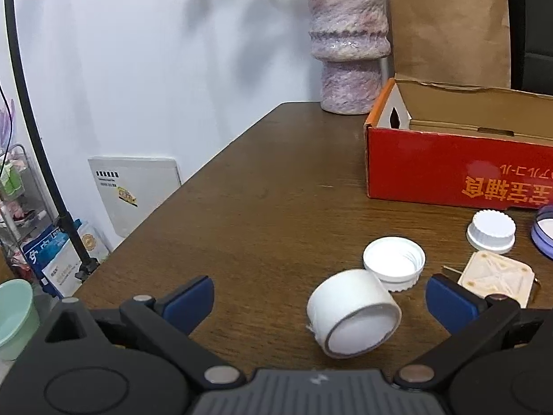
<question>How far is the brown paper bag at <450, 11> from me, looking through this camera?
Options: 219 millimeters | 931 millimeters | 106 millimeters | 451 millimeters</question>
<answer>451 millimeters</answer>
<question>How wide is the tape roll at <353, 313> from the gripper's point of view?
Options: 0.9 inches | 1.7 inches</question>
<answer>1.7 inches</answer>
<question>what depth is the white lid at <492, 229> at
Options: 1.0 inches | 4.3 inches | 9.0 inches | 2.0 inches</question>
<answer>9.0 inches</answer>
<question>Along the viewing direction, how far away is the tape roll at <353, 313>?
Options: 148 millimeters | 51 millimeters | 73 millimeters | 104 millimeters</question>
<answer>148 millimeters</answer>
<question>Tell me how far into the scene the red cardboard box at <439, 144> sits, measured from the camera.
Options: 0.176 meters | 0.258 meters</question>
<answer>0.258 meters</answer>
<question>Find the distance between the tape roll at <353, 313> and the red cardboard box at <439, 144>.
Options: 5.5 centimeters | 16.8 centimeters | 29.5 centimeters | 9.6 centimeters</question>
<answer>16.8 centimeters</answer>
